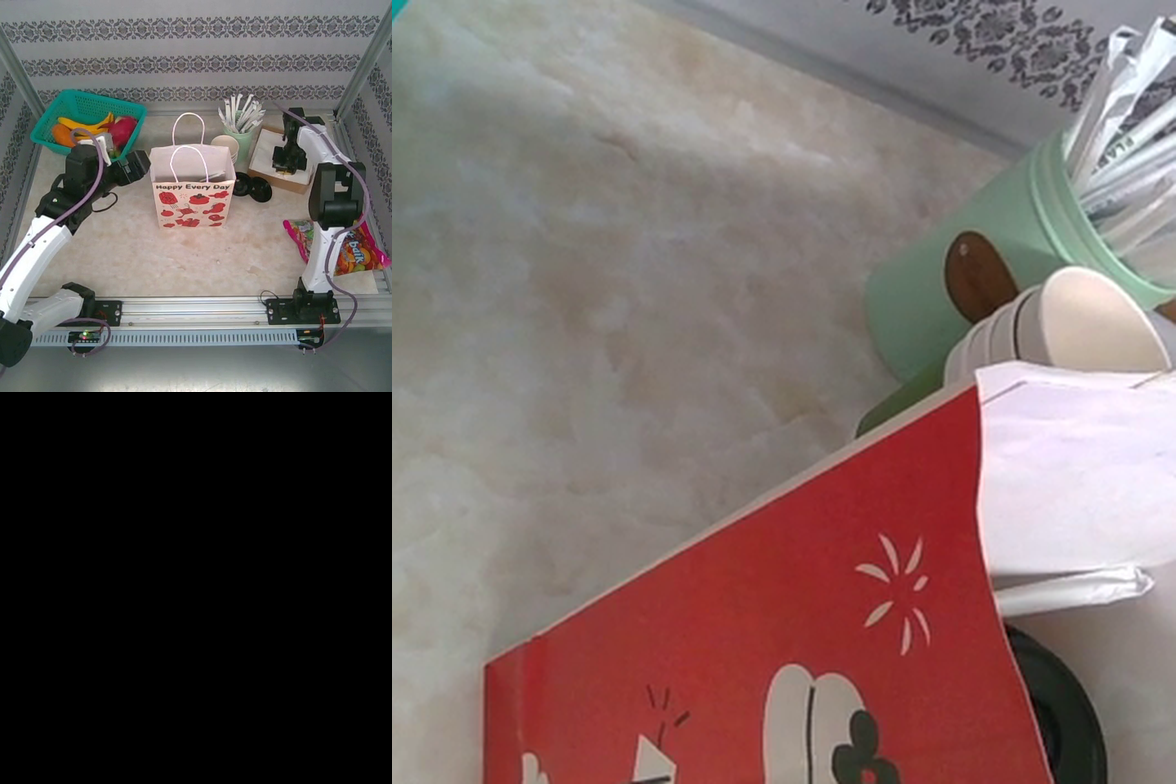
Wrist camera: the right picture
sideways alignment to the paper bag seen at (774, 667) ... 0.007 m to the left
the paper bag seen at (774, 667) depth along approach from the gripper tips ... 0.066 m
